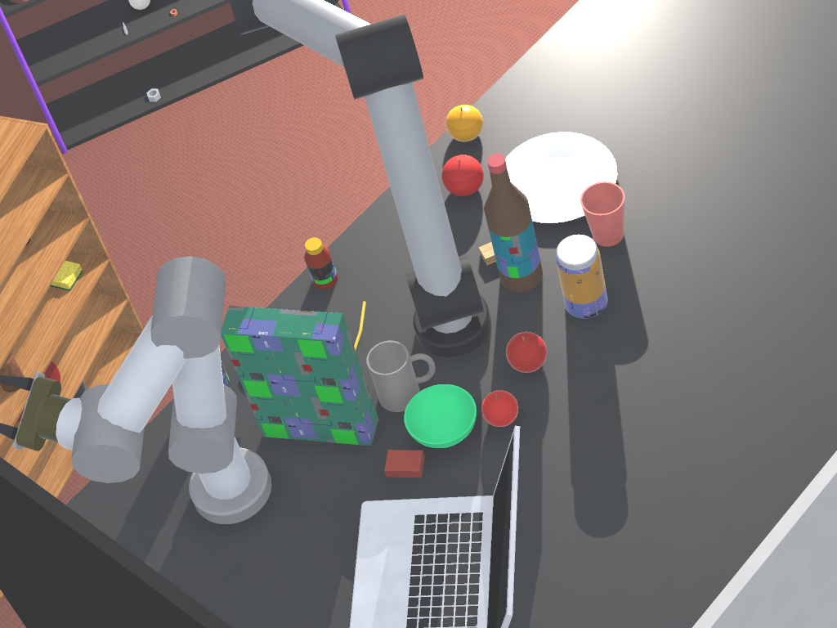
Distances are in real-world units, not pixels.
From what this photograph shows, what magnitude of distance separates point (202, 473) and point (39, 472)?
1.522 m

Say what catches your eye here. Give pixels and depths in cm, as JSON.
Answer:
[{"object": "block", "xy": [487, 253], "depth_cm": 347.7}, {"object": "laptop", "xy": [439, 558], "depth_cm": 311.1}]

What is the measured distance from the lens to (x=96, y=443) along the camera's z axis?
2901 millimetres

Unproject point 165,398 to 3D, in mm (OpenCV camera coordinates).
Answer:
(-598, 200, 4638)

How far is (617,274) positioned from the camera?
134.61 inches

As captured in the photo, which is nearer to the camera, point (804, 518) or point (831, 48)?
point (804, 518)

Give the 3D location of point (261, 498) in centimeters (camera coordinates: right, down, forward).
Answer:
(-25.9, 30.3, 323.1)

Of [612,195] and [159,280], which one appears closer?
[159,280]

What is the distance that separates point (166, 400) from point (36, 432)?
64.32 inches

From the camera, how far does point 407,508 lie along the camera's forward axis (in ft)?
10.441

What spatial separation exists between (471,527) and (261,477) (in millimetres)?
367

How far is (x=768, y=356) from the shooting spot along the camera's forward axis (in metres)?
3.254

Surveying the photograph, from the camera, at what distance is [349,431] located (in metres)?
3.264

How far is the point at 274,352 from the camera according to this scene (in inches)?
123.05

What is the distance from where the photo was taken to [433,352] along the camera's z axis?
132.76 inches

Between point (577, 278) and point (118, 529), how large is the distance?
2.867 feet

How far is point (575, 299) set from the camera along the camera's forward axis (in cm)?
332.9

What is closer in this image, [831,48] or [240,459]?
[240,459]
